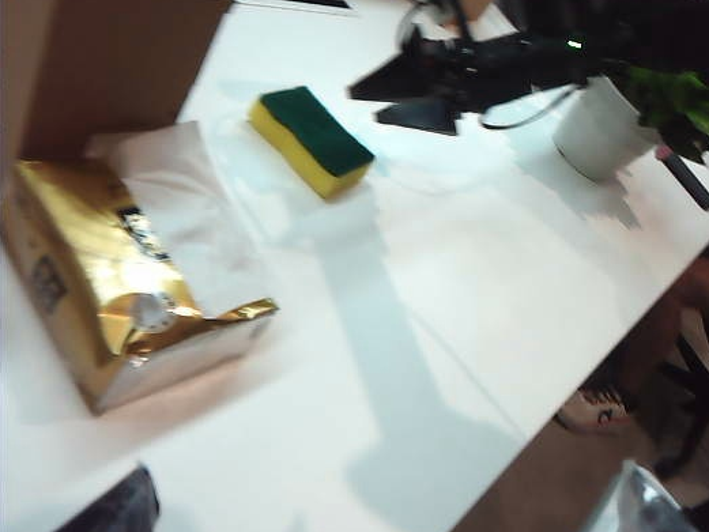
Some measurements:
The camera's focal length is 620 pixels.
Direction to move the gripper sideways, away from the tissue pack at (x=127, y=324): right.
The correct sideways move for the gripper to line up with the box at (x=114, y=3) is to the left.
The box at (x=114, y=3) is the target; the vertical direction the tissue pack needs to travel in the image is up.
